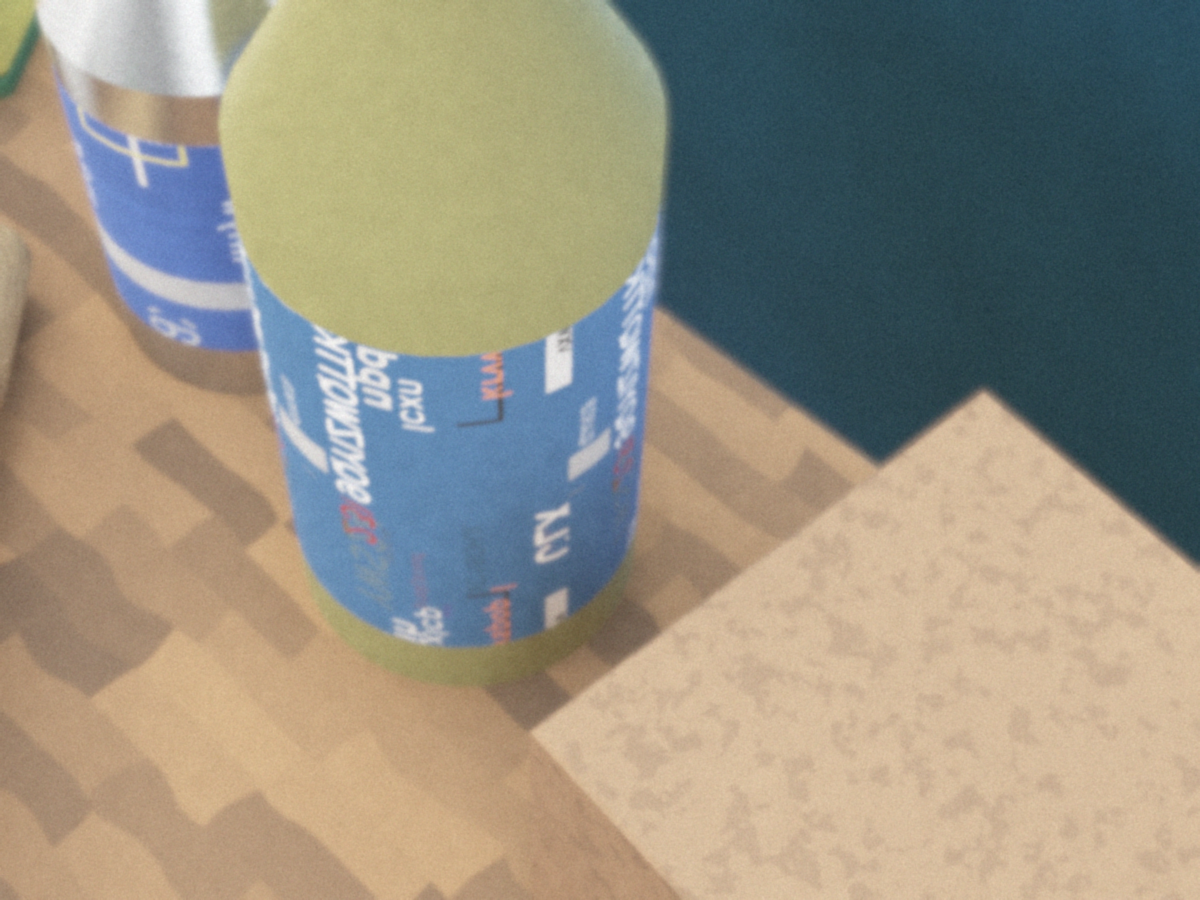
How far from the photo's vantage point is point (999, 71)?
2.530ft

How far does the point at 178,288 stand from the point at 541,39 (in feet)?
0.45

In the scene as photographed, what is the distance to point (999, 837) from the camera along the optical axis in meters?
0.26

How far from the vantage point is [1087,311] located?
822 mm

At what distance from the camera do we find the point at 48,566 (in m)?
0.36

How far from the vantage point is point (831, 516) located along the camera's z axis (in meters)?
0.29

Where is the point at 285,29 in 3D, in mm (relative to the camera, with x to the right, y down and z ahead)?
(-42, -57, 256)

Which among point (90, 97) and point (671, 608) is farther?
point (671, 608)

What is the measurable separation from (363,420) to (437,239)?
4.3 cm

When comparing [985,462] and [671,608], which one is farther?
[671,608]

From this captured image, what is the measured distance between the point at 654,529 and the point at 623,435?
6.2cm

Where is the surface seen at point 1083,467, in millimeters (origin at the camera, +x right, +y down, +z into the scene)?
(226, 8, 891)

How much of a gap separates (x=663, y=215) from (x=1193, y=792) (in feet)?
2.52

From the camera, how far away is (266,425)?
38.5 centimetres

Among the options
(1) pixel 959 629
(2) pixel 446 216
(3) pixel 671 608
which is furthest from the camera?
(3) pixel 671 608

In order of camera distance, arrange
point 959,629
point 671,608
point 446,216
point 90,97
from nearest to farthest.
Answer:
point 446,216 < point 959,629 < point 90,97 < point 671,608

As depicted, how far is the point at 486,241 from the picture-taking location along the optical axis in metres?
0.26

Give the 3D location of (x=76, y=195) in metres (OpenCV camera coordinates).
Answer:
(-0.115, -0.056, 0.419)

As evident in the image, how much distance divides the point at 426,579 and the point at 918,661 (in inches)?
3.50

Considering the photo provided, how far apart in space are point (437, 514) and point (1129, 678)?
0.11 meters

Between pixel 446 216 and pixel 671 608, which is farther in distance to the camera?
pixel 671 608

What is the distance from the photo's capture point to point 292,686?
352mm

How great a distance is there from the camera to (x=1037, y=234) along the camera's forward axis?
0.81 meters
